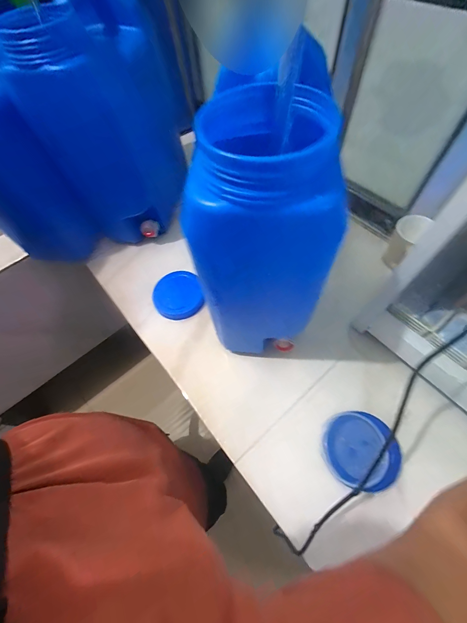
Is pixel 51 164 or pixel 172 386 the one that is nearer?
pixel 51 164

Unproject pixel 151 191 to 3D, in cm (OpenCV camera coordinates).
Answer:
(-26.3, -38.6, 84.7)

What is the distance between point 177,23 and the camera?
534 millimetres

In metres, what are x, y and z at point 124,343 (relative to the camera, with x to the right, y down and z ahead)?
(-0.576, 0.169, 1.386)

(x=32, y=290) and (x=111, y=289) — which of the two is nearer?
(x=111, y=289)

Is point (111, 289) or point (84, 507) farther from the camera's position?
point (111, 289)

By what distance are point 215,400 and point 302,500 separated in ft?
0.699

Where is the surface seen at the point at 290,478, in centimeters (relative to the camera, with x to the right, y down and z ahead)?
(9.2, 27.1, 42.7)

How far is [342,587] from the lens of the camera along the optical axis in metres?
0.195

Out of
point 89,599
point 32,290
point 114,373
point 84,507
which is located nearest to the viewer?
point 89,599

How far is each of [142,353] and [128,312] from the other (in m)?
0.901

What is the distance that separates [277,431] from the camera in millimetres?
469

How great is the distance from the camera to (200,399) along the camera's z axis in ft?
1.691

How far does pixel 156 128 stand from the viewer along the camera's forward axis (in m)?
0.718

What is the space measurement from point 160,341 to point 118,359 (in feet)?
3.118

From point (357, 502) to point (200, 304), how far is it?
0.450 metres

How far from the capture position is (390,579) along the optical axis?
0.202 metres

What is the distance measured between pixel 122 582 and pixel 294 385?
1.229ft

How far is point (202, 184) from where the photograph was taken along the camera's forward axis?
0.724ft

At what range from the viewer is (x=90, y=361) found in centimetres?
134.6

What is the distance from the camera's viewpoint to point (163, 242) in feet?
2.285

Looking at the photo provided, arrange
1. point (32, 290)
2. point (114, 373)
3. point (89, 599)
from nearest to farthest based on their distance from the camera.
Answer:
point (89, 599) < point (32, 290) < point (114, 373)

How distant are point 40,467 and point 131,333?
45.62 inches
